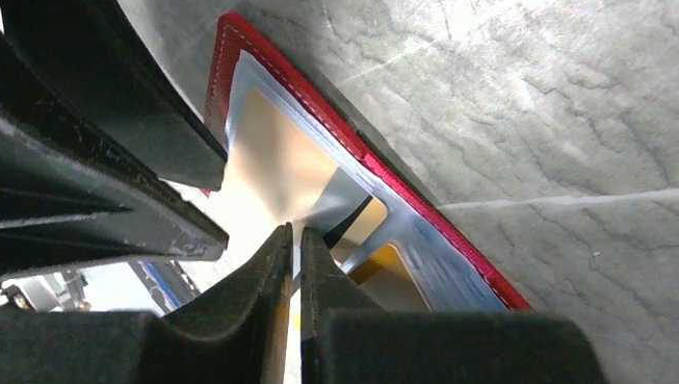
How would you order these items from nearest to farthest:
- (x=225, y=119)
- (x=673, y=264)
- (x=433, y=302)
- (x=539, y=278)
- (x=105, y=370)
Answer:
(x=105, y=370)
(x=673, y=264)
(x=539, y=278)
(x=433, y=302)
(x=225, y=119)

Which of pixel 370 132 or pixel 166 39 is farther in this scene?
pixel 166 39

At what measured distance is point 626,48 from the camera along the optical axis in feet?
0.240

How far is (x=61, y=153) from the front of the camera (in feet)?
0.326

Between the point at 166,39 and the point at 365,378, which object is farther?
the point at 166,39

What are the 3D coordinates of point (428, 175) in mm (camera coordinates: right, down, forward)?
(22, -4, 114)

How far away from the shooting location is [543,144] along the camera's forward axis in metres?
0.090

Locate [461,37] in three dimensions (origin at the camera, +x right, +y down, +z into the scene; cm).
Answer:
(2.4, -3.1, 9.0)

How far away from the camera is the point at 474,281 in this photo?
118mm

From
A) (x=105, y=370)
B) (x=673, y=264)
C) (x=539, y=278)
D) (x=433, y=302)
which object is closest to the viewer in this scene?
(x=105, y=370)

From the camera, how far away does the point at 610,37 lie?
74mm

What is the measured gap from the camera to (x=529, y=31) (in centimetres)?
8.1

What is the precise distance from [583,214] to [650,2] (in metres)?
0.041

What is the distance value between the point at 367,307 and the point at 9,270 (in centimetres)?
10.7

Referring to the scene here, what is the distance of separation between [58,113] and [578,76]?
0.357 feet

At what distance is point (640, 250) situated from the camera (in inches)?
3.49

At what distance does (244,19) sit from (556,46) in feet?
0.288

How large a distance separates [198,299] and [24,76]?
6.2cm

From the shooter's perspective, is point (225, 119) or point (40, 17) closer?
point (40, 17)

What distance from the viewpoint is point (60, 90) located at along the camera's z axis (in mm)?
137

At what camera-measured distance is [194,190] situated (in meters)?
0.217

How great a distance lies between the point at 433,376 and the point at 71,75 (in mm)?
145

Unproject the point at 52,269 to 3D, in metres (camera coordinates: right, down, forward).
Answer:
(-0.085, 0.023, 0.129)
